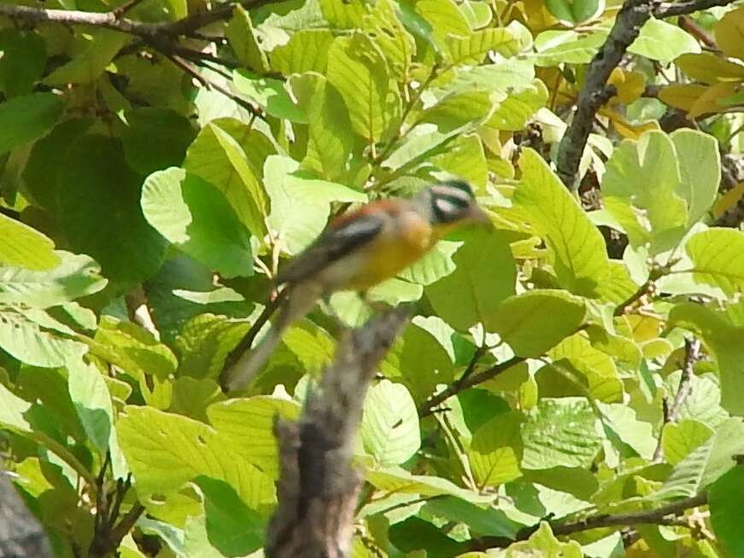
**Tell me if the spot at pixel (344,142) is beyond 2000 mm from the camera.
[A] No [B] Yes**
[A] No

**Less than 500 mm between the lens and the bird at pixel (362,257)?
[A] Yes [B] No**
[B] No

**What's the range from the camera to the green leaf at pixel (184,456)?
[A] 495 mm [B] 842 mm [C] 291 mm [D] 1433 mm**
[B] 842 mm

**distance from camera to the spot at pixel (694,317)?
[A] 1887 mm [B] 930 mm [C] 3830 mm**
[B] 930 mm

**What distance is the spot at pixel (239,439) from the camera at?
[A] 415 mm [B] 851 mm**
[B] 851 mm

